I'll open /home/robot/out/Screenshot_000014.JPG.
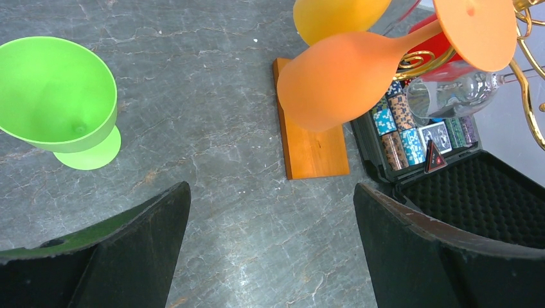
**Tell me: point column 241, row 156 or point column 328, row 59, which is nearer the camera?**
point column 328, row 59

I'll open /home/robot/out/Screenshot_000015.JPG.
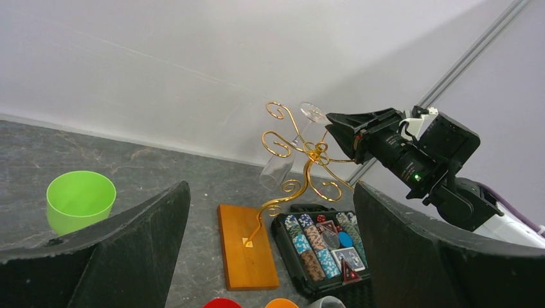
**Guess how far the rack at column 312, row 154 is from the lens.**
19.1 inches

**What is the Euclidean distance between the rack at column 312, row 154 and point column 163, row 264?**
15.4 inches

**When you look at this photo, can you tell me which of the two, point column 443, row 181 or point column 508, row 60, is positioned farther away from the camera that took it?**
point column 508, row 60

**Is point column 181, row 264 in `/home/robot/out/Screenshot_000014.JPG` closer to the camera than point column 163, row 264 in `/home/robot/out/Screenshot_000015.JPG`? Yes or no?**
no

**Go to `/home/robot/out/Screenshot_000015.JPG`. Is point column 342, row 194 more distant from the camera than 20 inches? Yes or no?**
yes

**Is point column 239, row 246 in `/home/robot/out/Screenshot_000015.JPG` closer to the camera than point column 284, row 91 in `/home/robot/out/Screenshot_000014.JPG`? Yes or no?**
no

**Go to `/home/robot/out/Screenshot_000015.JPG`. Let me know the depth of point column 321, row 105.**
34.4 inches

